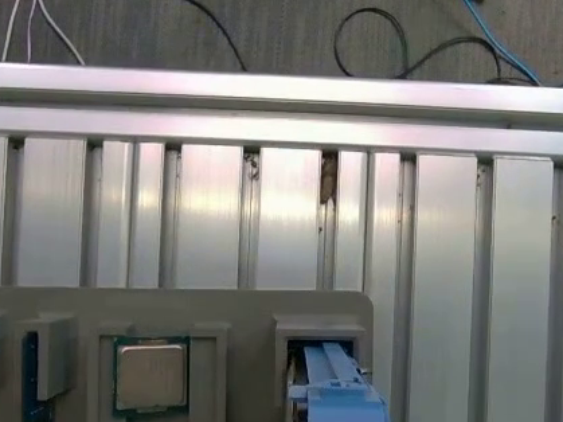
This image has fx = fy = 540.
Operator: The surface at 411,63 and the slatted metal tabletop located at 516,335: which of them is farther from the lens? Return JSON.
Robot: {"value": "surface at 411,63"}
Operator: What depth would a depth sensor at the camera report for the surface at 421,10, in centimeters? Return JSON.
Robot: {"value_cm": 116.4}
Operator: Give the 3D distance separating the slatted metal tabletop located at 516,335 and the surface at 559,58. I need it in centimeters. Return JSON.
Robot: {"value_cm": 108.1}
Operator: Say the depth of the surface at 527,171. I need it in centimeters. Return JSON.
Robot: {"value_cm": 27.4}
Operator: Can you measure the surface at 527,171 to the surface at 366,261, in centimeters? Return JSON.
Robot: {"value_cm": 9.6}
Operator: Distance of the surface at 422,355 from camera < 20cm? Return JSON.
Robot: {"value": false}
